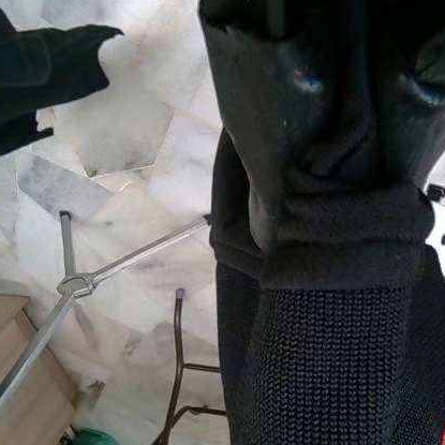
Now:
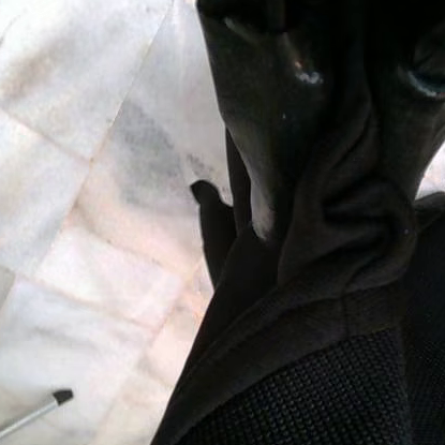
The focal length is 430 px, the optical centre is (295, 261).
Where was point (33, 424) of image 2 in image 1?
[189, 242]
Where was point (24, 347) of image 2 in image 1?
[181, 176]
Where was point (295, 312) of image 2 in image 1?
moved
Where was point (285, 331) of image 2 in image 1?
moved
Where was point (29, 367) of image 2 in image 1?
[185, 193]
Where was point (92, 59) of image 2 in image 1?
out of view
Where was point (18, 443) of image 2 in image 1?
[178, 257]
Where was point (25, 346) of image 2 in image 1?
[182, 175]
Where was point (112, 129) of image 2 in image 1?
out of view
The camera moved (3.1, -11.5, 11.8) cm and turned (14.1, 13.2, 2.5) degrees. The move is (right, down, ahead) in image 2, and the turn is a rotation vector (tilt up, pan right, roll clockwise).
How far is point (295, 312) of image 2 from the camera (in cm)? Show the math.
Match in image 1: it moved, so can't triangulate
Estimated depth ~ 6.7 cm
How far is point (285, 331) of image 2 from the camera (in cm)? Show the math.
Match in image 1: it moved, so can't triangulate
Estimated depth ~ 6.7 cm
